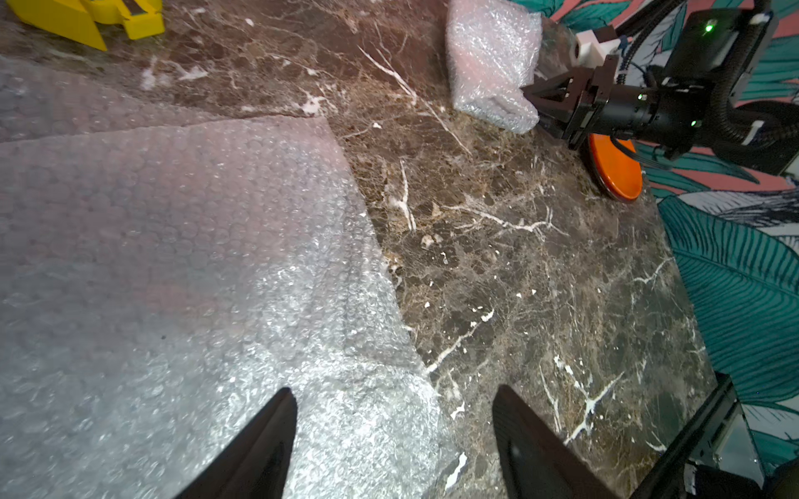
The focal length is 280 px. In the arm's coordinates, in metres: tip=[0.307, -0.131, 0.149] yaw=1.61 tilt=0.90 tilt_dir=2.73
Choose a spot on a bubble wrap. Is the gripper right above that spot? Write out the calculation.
Bubble wrap: pixel (492, 28)
Going straight down, the gripper lands at: (306, 367)
Gap right in the picture ≈ 0.197 m
Gap up in the picture ≈ 0.385 m
Picture right, in the arm's axes = (cos(yaw), sin(yaw)) = (cos(1.61), sin(1.61)) = (-0.039, 0.999)
Picture up, in the arm's axes = (-sin(yaw), cos(yaw)) = (-0.999, -0.039)
Move = gap right * picture right + gap up * picture up = 0.197 * (-0.039, 0.999) + 0.385 * (-0.999, -0.039) = (-0.392, 0.182) m
Target = tip + move = (0.307, -0.131) + (-0.392, 0.182) = (-0.085, 0.051) m
Distance to move = sqrt((-0.392)^2 + 0.182^2) = 0.432 m
Lined up (within 0.02 m)? 0.432 >= 0.02, so no
